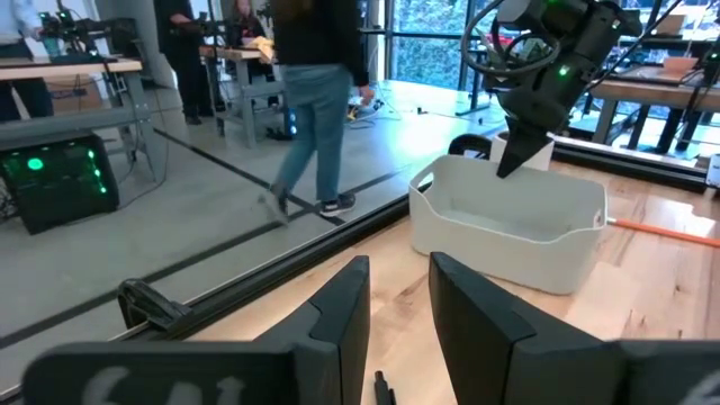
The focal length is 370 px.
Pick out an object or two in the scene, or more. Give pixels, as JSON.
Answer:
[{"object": "person", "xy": [315, 101]}]

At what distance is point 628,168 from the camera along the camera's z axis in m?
0.659

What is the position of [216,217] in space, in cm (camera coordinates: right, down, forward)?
(-95.7, 7.0, 236.7)

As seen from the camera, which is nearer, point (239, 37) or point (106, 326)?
point (106, 326)

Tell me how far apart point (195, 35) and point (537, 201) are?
12.950ft

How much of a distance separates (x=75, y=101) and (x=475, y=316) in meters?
3.443

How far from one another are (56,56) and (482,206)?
287.9cm

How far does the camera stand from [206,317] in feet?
1.054

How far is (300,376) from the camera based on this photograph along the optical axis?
0.037 m

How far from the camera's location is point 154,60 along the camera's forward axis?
17.286 feet

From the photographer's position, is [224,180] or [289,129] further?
[289,129]

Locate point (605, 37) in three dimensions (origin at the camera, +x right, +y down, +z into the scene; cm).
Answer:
(25.5, -17.8, 38.0)

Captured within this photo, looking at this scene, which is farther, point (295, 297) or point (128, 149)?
point (128, 149)

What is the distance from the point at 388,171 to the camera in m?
3.129

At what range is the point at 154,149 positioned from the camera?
298.9 centimetres

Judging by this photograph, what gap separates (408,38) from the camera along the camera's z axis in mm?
5392

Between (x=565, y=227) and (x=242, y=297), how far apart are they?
1.286 ft

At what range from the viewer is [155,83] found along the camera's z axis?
221.20 inches
